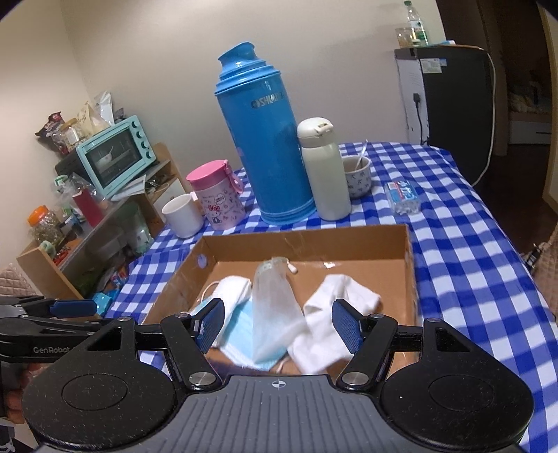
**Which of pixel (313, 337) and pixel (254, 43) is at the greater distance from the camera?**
pixel (254, 43)

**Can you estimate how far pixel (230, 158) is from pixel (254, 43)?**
23.3 inches

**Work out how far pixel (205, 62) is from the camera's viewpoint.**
37.6 inches

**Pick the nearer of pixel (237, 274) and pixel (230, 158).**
pixel (237, 274)

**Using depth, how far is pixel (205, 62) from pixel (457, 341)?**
51.0 inches

